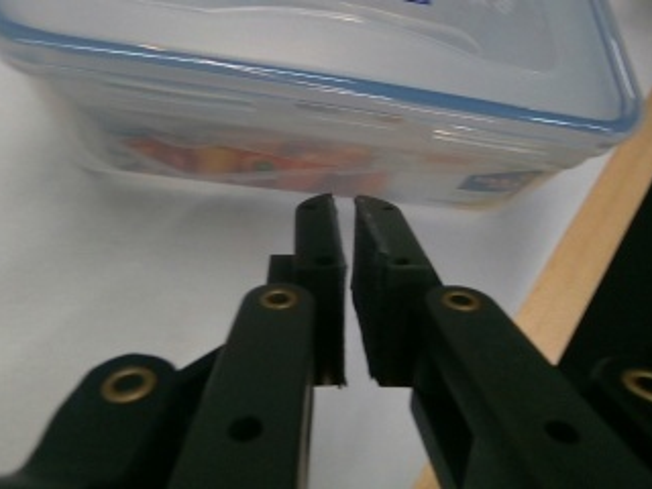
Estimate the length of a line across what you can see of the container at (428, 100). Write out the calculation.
True size ~ 18.1 cm
Edge pixels: (53, 101), (640, 101)
Apparent size = 640 - 53 = 587 px
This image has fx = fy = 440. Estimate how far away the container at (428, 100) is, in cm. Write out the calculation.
Depth = focal length * true size / apparent size = 440 * 18.1 / 587 = 13.6 cm
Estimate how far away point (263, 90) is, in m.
0.116
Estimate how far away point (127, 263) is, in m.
0.151
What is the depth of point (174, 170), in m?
0.162
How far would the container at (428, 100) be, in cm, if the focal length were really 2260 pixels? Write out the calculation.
Depth = focal length * true size / apparent size = 2260 * 18.1 / 587 = 69.7 cm
